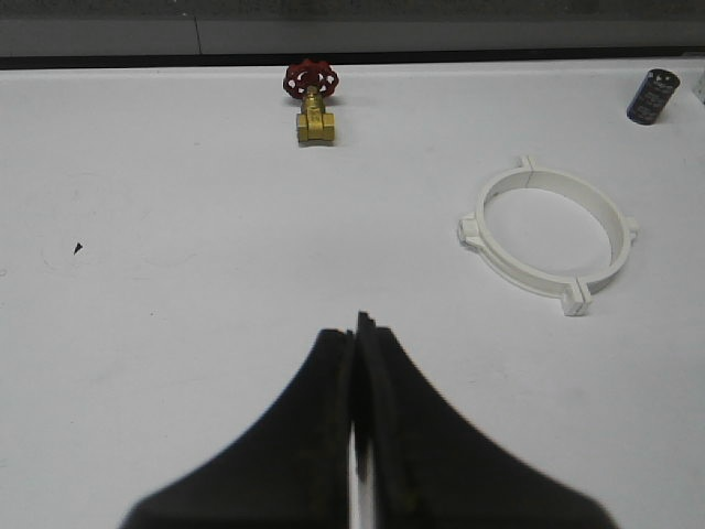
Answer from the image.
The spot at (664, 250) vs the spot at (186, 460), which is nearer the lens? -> the spot at (186, 460)
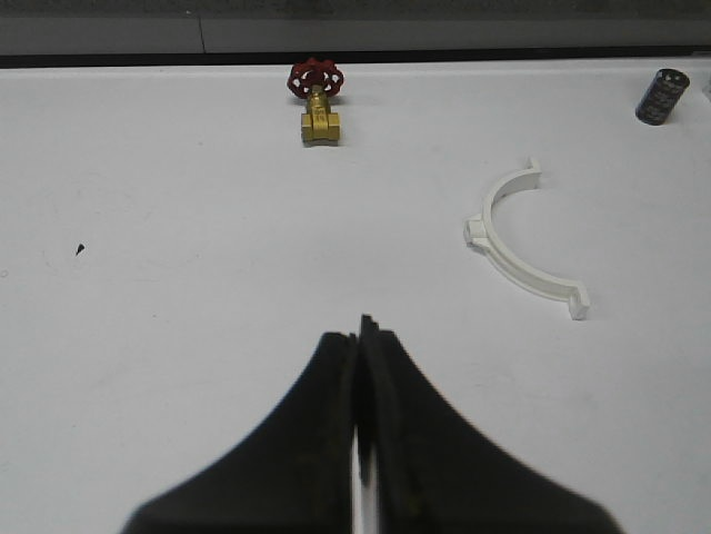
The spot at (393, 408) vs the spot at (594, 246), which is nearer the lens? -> the spot at (393, 408)
